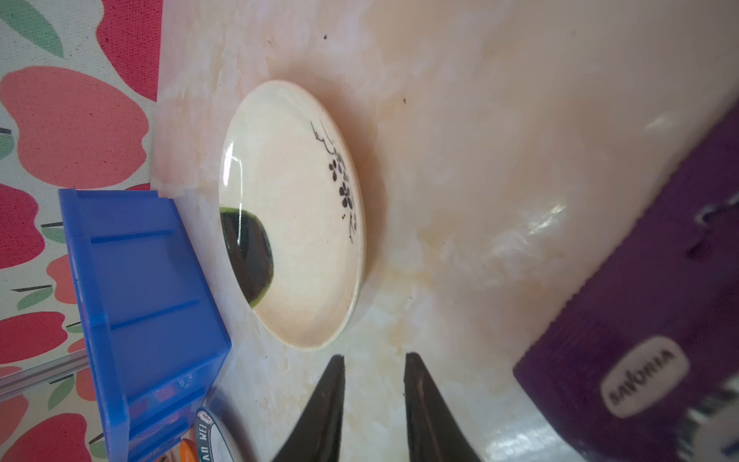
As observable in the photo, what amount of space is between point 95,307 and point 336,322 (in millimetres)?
234

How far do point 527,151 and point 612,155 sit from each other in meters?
0.022

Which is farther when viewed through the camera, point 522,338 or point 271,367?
point 271,367

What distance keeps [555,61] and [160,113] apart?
1.403 feet

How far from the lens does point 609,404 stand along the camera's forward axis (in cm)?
7.2

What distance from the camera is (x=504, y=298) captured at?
0.097 metres

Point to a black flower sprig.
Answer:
(345, 193)

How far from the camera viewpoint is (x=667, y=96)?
6.6cm

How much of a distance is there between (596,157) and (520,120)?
0.024 metres

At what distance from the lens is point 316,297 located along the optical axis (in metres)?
0.169

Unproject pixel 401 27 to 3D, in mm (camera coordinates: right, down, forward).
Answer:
(12, -77, 110)

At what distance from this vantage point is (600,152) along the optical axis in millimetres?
76

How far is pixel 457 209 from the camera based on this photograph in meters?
0.105

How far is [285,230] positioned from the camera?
0.594 feet

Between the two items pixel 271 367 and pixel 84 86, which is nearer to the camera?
pixel 271 367

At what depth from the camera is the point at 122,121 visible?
1.234 feet

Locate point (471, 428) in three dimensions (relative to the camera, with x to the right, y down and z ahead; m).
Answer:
(0.043, 0.085, 0.113)

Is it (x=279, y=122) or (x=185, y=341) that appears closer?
(x=279, y=122)
